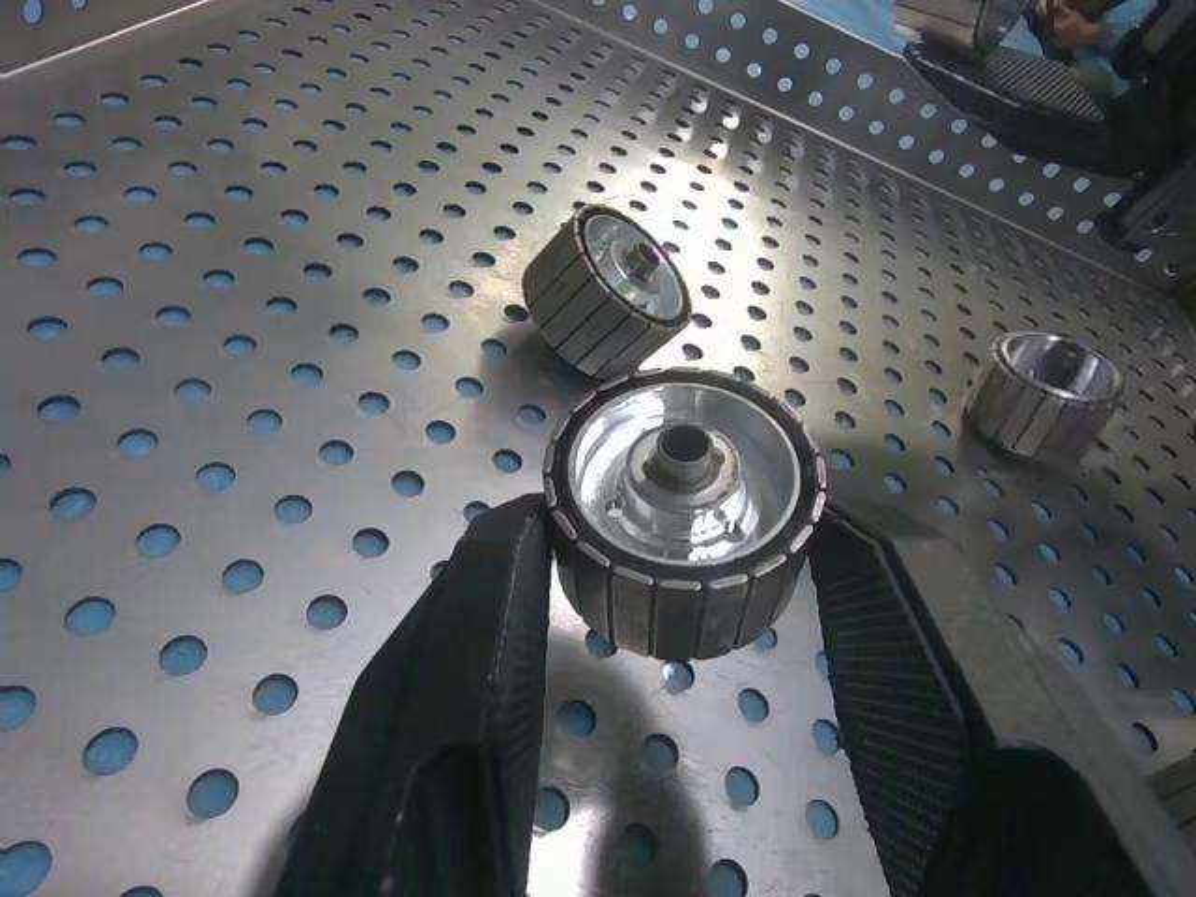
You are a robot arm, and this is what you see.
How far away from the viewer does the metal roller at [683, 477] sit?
Maybe 9.4 centimeters.
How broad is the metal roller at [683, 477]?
It's about 3.5 centimeters across.
